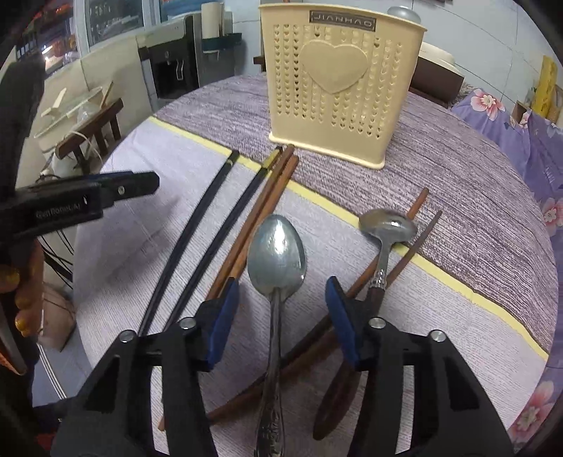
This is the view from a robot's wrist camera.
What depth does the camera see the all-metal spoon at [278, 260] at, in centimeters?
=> 12.9 centimeters
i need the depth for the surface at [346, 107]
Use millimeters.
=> 171 millimeters
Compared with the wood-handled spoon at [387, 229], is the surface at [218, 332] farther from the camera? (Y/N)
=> N
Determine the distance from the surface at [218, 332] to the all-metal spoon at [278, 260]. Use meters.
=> 0.060 meters
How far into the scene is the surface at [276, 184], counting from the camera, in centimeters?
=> 18.5 centimeters
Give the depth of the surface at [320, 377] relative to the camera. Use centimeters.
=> 9.7 centimeters
